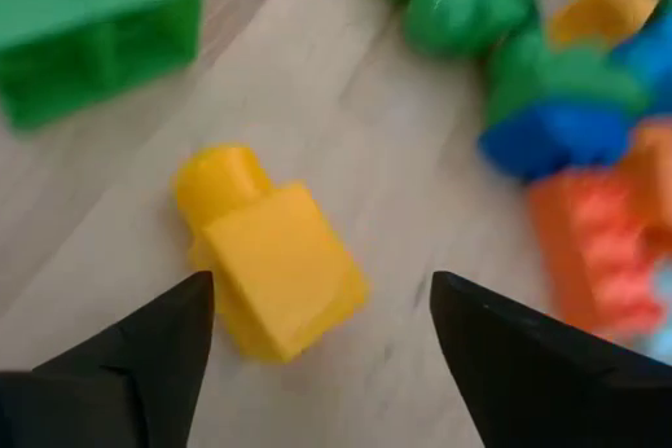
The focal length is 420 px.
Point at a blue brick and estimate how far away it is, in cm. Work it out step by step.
Location: (561, 135)
Endpoints: (481, 152), (634, 122)
Apparent size = √((634 − 481)² + (152 − 122)²) = 156 px
Physical size ≈ 6.6 cm
Depth = focal length × physical size / apparent size = 420 × 6.6 / 156 = 17.8 cm
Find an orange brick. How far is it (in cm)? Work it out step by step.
Location: (598, 260)
Endpoints: (573, 171), (619, 335)
Apparent size = √((619 − 573)² + (335 − 171)²) = 170 px
Physical size ≈ 6.7 cm
Depth = focal length × physical size / apparent size = 420 × 6.7 / 170 = 16.6 cm
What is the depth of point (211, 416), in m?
0.120
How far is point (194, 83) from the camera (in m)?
0.150
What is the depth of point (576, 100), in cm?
17.1
